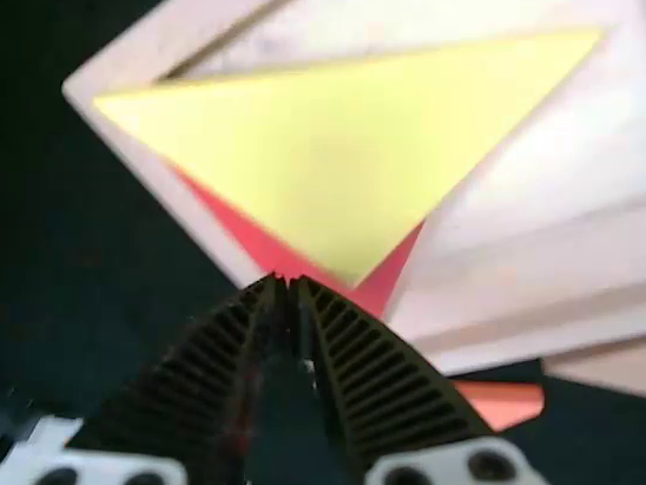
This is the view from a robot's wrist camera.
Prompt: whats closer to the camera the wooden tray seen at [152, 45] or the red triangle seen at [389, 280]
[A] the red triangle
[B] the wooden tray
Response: B

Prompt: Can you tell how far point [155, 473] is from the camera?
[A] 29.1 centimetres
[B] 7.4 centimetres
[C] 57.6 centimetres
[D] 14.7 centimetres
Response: B

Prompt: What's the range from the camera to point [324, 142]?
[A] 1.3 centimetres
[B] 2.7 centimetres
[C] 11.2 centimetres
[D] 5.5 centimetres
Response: C

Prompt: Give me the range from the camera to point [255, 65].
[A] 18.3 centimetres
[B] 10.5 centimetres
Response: B

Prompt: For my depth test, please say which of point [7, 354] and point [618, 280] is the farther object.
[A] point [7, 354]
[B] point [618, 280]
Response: A

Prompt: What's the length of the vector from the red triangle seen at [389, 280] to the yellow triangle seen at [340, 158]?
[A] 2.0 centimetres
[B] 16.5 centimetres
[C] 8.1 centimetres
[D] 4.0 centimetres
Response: D

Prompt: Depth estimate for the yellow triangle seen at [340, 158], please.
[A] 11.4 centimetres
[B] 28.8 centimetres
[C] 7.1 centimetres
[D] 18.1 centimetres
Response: A

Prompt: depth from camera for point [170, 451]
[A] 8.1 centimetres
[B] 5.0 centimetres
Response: A

